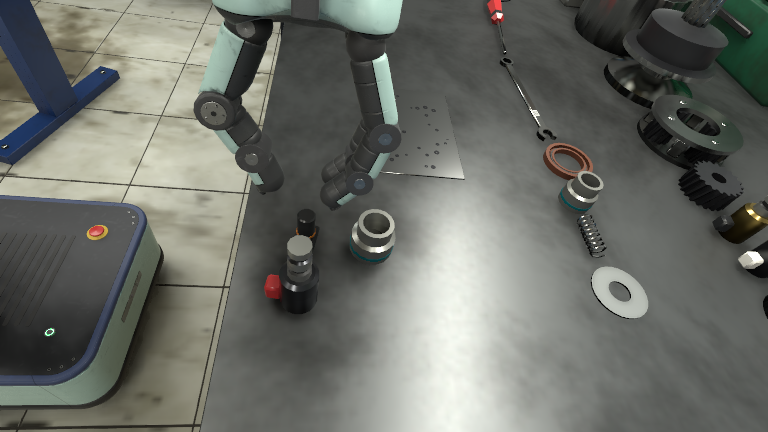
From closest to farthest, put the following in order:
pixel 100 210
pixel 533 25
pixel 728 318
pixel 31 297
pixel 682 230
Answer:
pixel 728 318, pixel 682 230, pixel 533 25, pixel 31 297, pixel 100 210

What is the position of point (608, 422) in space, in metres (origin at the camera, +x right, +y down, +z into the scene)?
(0.174, 0.160, 0.316)

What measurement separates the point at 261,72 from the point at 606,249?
1969mm

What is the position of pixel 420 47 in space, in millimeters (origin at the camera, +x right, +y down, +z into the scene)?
(56, -260, 630)

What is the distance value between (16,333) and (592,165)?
1.156m

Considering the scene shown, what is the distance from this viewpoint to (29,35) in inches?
54.33

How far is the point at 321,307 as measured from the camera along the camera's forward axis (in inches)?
13.21

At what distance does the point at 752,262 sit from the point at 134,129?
1904 millimetres

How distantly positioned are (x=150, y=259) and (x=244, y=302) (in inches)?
39.25

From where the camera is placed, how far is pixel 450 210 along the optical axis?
1.403ft

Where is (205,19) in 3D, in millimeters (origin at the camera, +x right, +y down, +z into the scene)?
(-988, -1087, 2259)

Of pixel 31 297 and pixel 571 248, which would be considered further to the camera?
pixel 31 297

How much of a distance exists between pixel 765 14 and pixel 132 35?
2.411 metres

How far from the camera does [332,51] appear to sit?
0.581 m

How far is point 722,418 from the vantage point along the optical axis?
0.334 m

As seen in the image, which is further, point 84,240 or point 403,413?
point 84,240

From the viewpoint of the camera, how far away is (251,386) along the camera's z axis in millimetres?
289

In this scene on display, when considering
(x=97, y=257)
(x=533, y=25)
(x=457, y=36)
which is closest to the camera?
(x=457, y=36)

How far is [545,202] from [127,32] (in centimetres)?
235.9

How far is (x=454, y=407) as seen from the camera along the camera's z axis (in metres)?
0.304

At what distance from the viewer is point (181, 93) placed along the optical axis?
72.48 inches

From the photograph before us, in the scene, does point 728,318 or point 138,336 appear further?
point 138,336

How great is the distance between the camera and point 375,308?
0.343m
